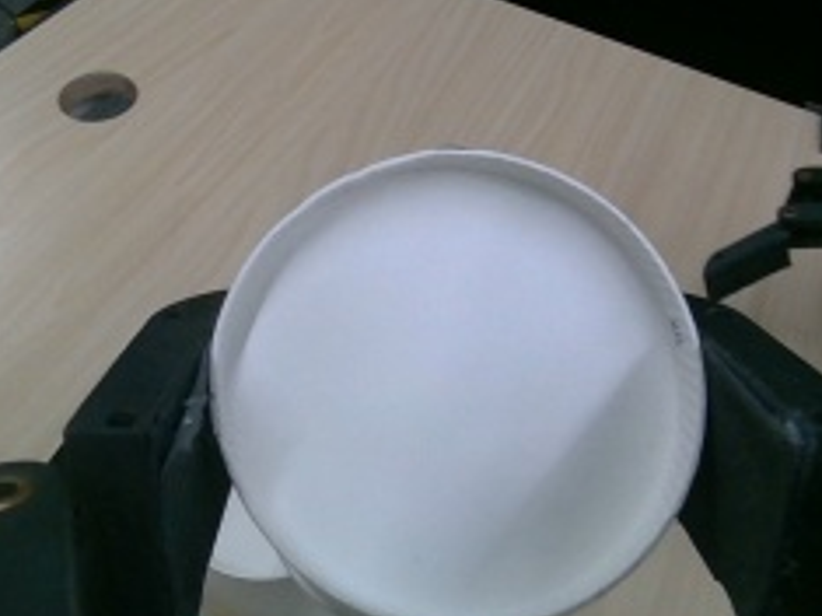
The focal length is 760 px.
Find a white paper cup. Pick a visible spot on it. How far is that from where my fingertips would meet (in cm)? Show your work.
Where the fingertips would meet: at (432, 348), depth ≈ 11.4 cm
White paper cup: at (456, 358), depth ≈ 8.5 cm
Forward = object depth - fingertip depth = 8.5 - 11.4 = -2.9 cm
Right of the fingertips ≈ 0.0 cm
Down from the fingertips ≈ -0.1 cm
Total distance = √(forward² + right² + down²) = √((-2.9)² + 0.0² + (-0.1)²) = 2.9 cm
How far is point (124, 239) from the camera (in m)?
0.414
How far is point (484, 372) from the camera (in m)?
0.085
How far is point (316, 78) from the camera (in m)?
0.504
